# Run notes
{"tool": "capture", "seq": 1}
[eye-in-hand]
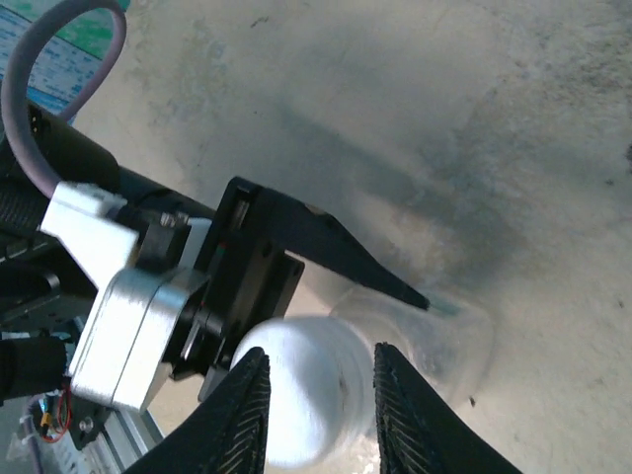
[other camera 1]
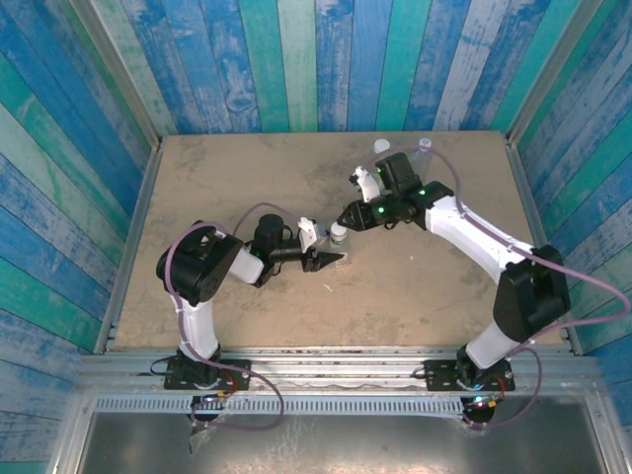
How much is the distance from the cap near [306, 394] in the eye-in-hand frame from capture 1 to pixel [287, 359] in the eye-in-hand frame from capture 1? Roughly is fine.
1 cm
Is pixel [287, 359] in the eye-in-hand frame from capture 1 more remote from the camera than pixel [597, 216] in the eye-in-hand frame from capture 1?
no
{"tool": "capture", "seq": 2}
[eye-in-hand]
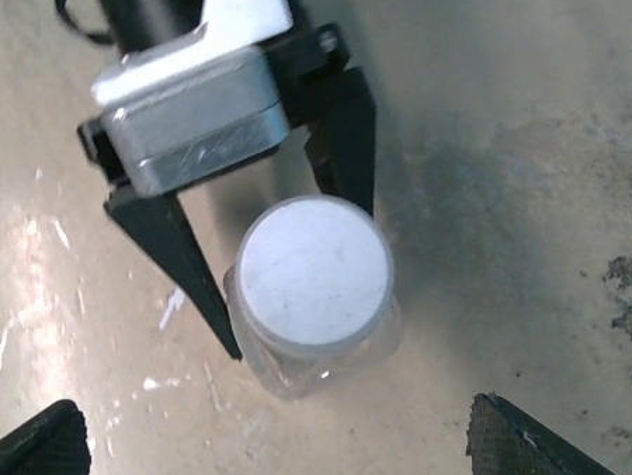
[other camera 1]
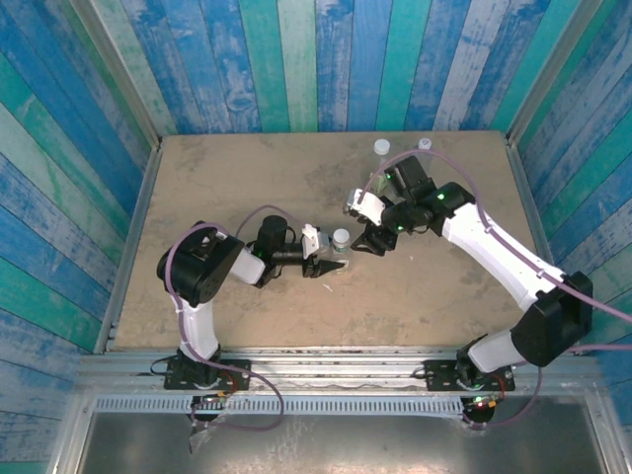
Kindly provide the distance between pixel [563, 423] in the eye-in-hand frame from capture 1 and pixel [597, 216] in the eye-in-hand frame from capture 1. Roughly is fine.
11 cm
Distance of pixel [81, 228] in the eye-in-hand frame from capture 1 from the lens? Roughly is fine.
12 cm
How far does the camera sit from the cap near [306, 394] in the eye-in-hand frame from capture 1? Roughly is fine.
9 cm
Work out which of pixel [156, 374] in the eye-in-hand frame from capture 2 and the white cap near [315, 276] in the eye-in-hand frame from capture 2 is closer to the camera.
the white cap near [315, 276] in the eye-in-hand frame from capture 2
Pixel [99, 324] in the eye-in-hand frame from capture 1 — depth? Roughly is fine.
11 cm
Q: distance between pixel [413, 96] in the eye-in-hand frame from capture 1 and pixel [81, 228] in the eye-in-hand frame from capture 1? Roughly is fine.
23 cm
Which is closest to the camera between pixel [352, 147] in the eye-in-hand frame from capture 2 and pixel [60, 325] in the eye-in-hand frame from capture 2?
pixel [352, 147] in the eye-in-hand frame from capture 2
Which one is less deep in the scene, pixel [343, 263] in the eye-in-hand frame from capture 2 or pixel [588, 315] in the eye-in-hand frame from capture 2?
pixel [343, 263] in the eye-in-hand frame from capture 2
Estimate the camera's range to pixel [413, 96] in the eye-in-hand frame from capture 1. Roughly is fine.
28 cm
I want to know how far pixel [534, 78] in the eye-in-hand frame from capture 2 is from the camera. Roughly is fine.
33 cm
